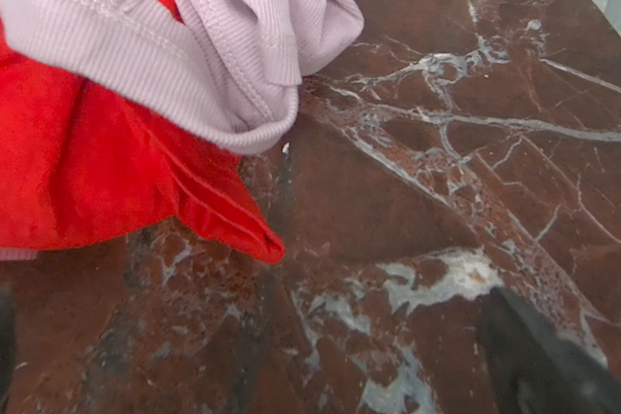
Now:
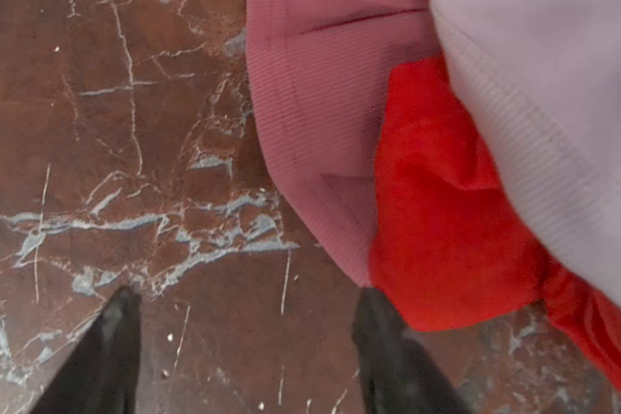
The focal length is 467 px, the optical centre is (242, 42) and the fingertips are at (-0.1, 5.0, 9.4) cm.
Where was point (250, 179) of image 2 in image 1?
out of view
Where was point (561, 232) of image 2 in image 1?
[27, 32]
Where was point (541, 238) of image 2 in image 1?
[22, 50]
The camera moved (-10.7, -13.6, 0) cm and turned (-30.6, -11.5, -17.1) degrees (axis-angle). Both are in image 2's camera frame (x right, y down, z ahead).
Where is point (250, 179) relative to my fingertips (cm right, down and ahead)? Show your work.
Same point in image 1: out of view, so can't triangulate
Depth by eye ~ 18.2 cm
Right of the camera ~ 0.3 cm
Down from the camera ~ 5.0 cm
From the fingertips = (right, down, depth) - fingertips = (0.3, 5.0, 18.2) - (-0.1, 5.0, 9.4) = (0.4, 0.0, 8.8) cm
Between the fingers? no
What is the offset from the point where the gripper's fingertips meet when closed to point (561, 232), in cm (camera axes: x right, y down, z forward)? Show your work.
Same point in image 1: (27, 32)
Lens distortion: small
With the camera's turn undone = (27, 32) rotated by (30.6, 11.5, 17.1) degrees = (156, -296)
Shift in y = -296 - 232 = -528 px
Pixels from centre = -296 - 42 = -338 px
Depth = (focal length * move down - pixels from centre * move ahead) / shift = (467 * (-13.6) - (-338) * 0) / (-528) = (-6351.2 - 0) / (-528) = -6351.2 / (-528) = 12.0 cm
Right of the camera ~ 8.2 cm
Down from the camera ~ 4.6 cm
From the fingertips = (right, down, depth) - fingertips = (8.2, 4.6, 12.0) - (-0.1, 5.0, 9.4) = (8.3, -0.4, 2.6) cm
Between the fingers? no
